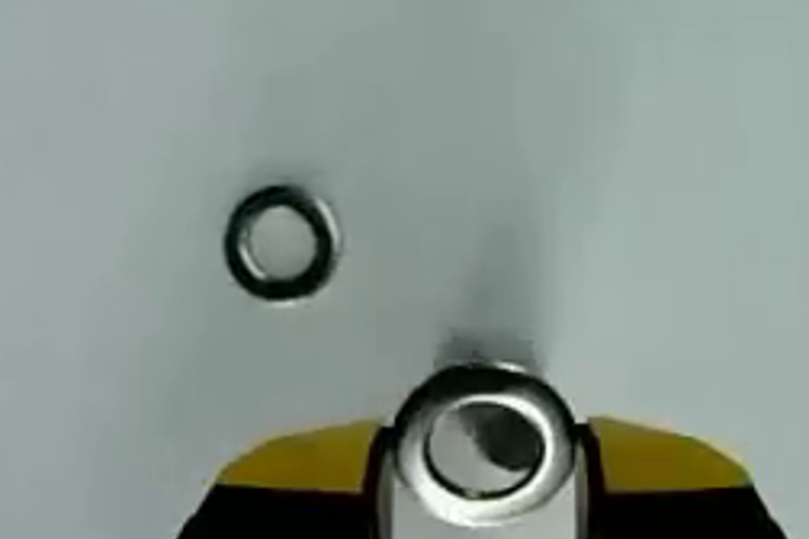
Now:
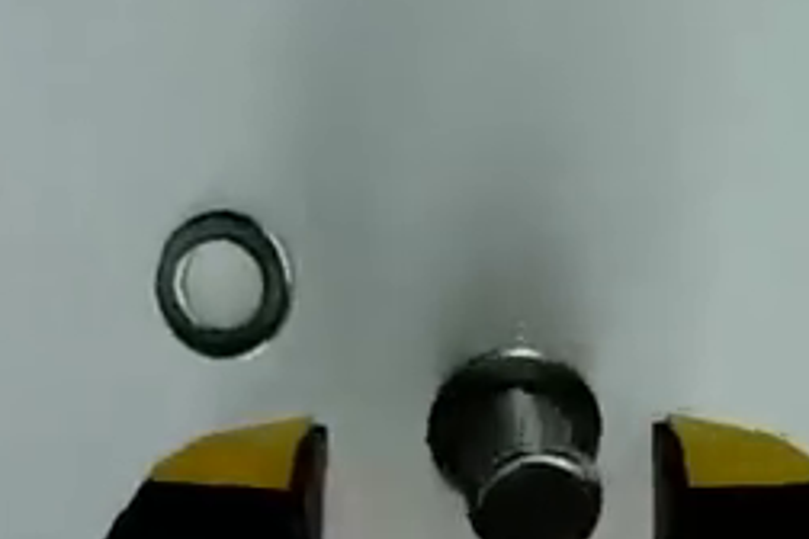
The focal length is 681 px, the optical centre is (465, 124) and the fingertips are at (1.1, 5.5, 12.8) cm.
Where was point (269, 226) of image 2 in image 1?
[324, 202]
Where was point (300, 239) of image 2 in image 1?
[349, 213]
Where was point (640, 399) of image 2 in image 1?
[586, 398]
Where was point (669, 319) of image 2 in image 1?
[618, 336]
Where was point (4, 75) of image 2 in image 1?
[96, 35]
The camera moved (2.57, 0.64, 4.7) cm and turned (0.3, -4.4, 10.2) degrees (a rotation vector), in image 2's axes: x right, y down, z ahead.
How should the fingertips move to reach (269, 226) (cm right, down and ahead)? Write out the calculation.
In image 1: (324, 202)
Lens distortion: small
Corrected for the turn = (324, 202) rotated by (-0.3, 4.4, -10.2) degrees = (394, 224)
Parallax in x = 394 - 269 = 125 px
Pixels from centre = 394 - 465 = -71 px
Depth = (focal length * move right - pixels from centre * move ahead) / parallax = (681 * 2.57 - (-71) * 4.7) / 125 = (1750.17 - (-333.7)) / 125 = 2083.87 / 125 = 16.7 cm
Right of the camera ~ -5.0 cm
Down from the camera ~ 2.6 cm
From the fingertips = (right, down, depth) - fingertips = (-5.0, 2.6, 16.7) - (1.1, 5.5, 12.8) = (-6.1, -2.9, 3.9) cm
Would closing now pinch that exact spot? no
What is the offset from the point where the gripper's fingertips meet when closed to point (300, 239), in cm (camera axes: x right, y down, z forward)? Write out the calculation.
In image 1: (349, 213)
Lens distortion: small
Corrected for the turn = (349, 213) rotated by (-0.3, 4.4, -10.2) degrees = (420, 230)
Parallax in x = 420 - 300 = 120 px
Pixels from centre = 420 - 465 = -45 px
Depth = (focal length * move right - pixels from centre * move ahead) / parallax = (681 * 2.57 - (-45) * 4.7) / 120 = (1750.17 - (-211.5)) / 120 = 1961.67 / 120 = 16.3 cm
Right of the camera ~ -4.1 cm
Down from the camera ~ 2.8 cm
From the fingertips = (right, down, depth) - fingertips = (-4.1, 2.8, 16.3) - (1.1, 5.5, 12.8) = (-5.2, -2.7, 3.5) cm
Would closing now pinch that exact spot? no
